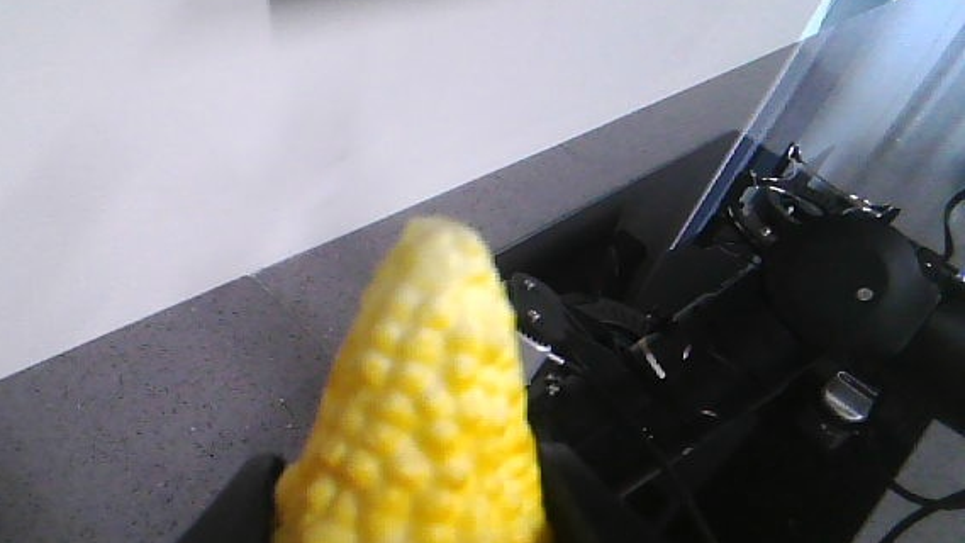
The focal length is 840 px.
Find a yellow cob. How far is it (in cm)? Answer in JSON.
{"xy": [412, 542], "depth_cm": 9.2}
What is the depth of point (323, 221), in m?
0.792
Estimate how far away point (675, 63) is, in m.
1.180
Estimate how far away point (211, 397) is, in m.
0.648
